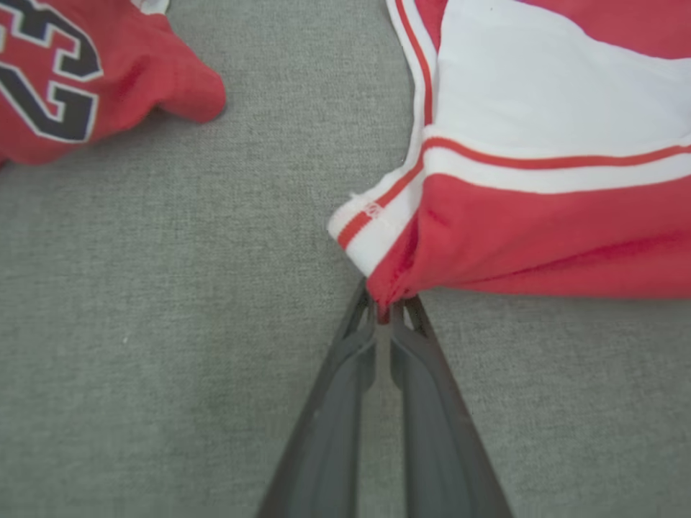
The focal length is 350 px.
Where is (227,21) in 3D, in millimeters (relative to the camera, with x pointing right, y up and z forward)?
(-52, 104, 153)

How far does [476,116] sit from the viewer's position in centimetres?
12.9

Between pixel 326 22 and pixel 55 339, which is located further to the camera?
pixel 326 22

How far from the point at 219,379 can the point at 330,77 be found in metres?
0.118

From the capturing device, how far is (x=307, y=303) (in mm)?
112

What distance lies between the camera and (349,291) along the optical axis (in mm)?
113

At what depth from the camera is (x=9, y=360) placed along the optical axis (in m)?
0.108

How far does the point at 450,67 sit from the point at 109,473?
17.8 cm

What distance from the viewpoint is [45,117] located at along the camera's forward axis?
98 mm

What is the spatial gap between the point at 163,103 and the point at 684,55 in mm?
232

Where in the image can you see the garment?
[604,216]

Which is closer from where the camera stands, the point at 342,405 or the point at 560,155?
the point at 342,405

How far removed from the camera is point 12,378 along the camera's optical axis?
10.6 centimetres

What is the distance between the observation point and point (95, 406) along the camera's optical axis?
104mm

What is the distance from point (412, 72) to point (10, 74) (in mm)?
128

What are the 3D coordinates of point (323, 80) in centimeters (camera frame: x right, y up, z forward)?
(-0.9, 7.2, 14.0)

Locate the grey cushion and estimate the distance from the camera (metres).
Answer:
(136, 360), 0.108 metres

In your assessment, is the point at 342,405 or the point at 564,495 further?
the point at 564,495

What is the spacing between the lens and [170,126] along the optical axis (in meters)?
0.130
